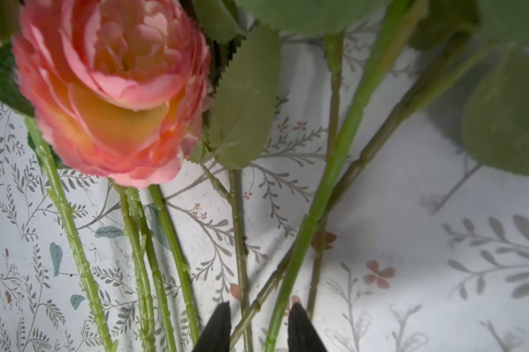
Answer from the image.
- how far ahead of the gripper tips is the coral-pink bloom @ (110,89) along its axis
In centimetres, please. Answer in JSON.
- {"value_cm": 1.4}
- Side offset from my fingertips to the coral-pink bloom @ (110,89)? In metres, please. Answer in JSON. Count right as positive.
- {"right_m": -0.048}
